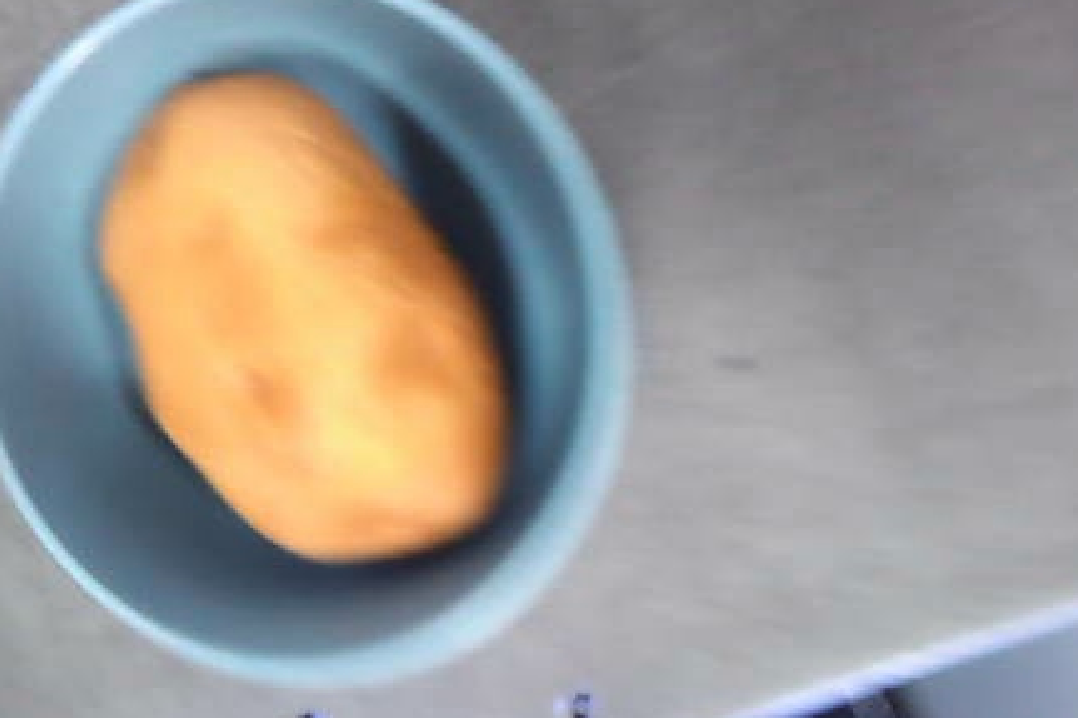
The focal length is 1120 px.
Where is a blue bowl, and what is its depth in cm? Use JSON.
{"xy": [58, 516], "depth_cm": 22.9}
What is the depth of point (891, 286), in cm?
22.7
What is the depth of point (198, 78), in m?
0.217
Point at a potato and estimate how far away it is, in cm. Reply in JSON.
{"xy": [301, 313], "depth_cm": 20.3}
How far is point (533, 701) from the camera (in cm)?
26.1
